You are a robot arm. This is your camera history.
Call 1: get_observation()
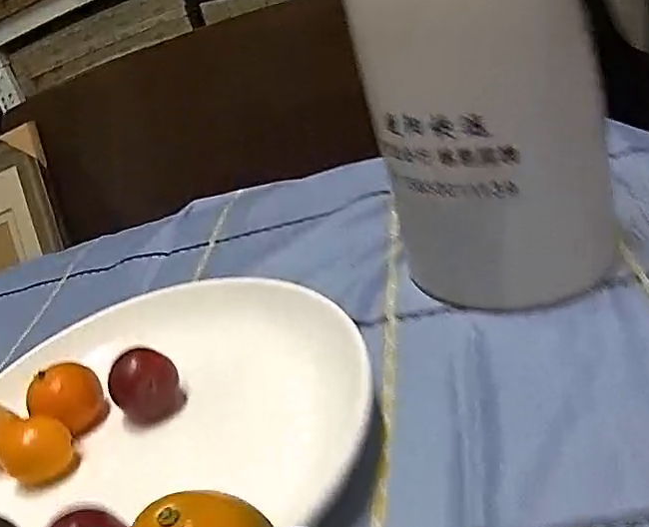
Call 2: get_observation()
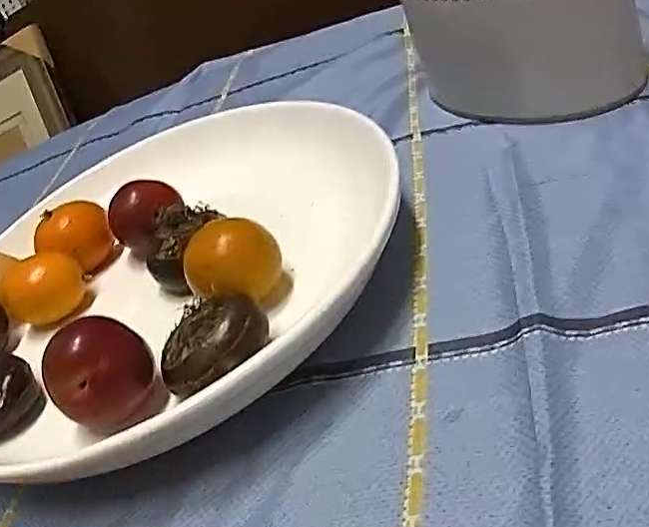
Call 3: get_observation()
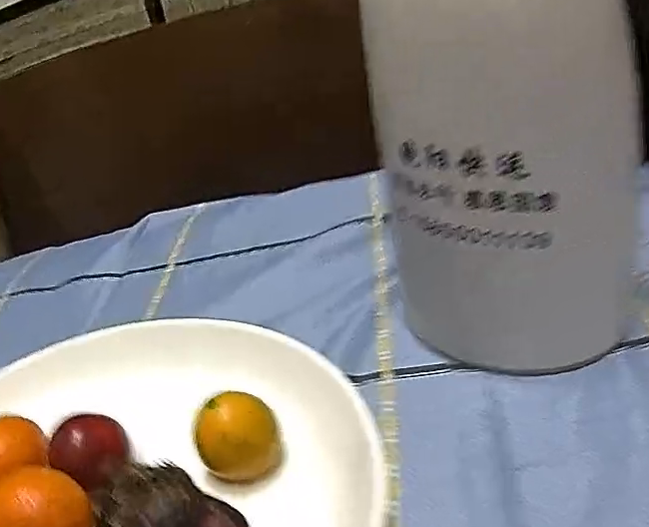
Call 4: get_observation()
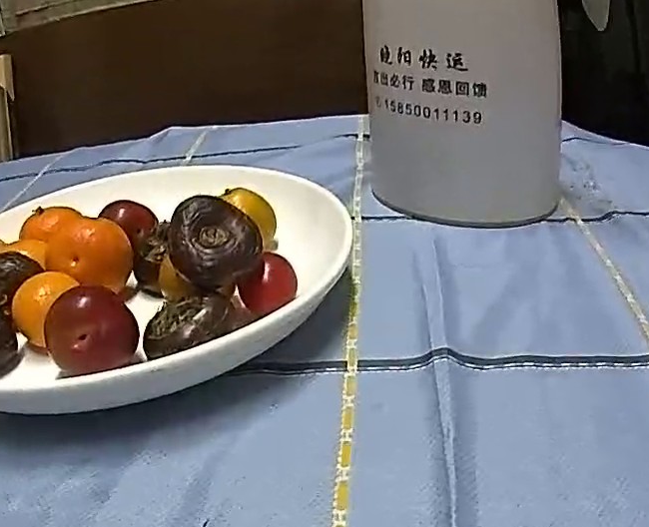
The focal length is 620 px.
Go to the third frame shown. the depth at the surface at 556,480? The z-distance from the camera to the surface at 556,480 is 234 millimeters.
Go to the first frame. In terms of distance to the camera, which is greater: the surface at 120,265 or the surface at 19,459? Of the two, the surface at 120,265 and the surface at 19,459, the farther is the surface at 120,265.
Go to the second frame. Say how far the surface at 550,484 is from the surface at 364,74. In the real scene, the surface at 550,484 and the surface at 364,74 are separated by 338 millimeters, point to point.
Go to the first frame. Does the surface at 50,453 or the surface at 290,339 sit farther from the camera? Of the surface at 50,453 and the surface at 290,339, the one with the larger depth is the surface at 290,339.
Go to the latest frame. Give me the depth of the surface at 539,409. The distance from the camera to the surface at 539,409 is 237 millimeters.
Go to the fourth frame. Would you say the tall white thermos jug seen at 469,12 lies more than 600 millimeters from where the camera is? Nope.
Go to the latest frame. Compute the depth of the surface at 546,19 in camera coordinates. The surface at 546,19 is at a depth of 360 millimeters.
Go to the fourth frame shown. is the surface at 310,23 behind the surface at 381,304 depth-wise Yep.
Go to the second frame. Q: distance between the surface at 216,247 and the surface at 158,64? The Euclidean distance from the surface at 216,247 to the surface at 158,64 measures 999 millimeters.
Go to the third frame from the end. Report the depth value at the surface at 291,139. The range from the camera to the surface at 291,139 is 328 millimeters.
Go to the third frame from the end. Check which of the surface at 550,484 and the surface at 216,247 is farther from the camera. From the camera's viewpoint, the farther of the surface at 550,484 and the surface at 216,247 is the surface at 216,247.
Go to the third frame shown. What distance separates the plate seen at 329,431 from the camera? The camera sees the plate seen at 329,431 at a depth of 246 millimeters.
